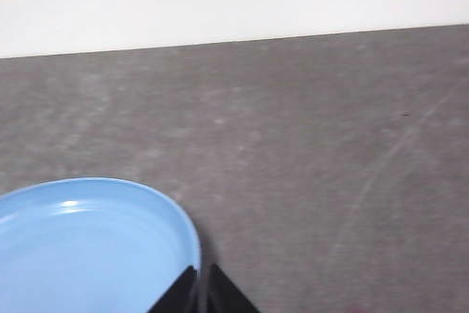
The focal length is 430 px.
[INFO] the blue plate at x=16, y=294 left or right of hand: left
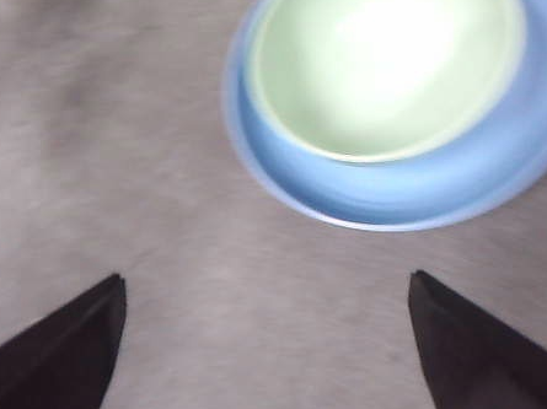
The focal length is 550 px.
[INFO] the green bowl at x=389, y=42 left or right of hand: right
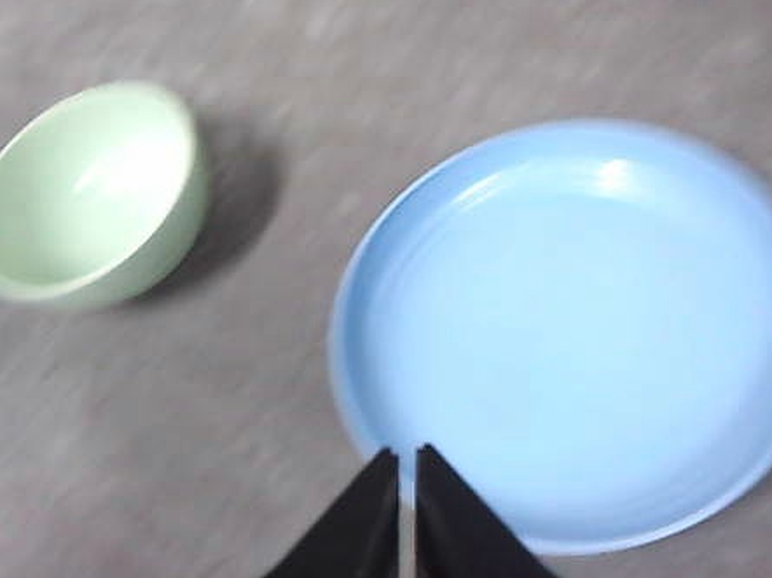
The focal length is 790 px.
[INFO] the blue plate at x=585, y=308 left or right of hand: right
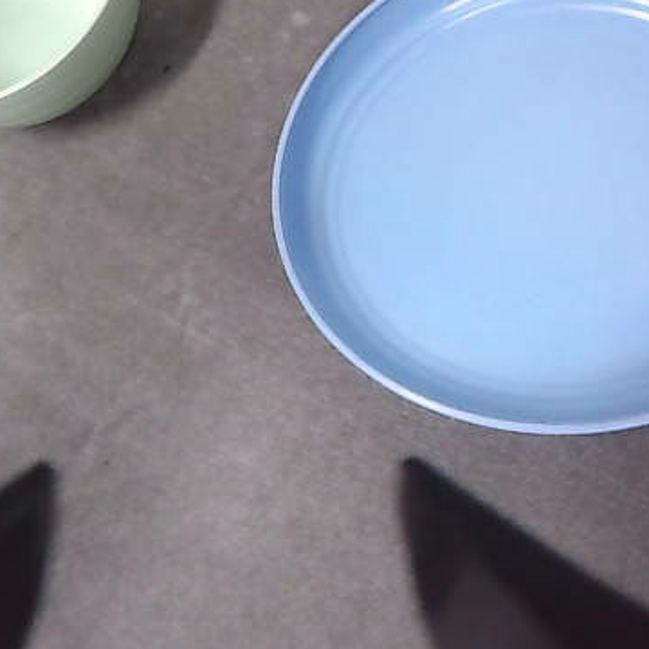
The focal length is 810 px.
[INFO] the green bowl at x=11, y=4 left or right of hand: left
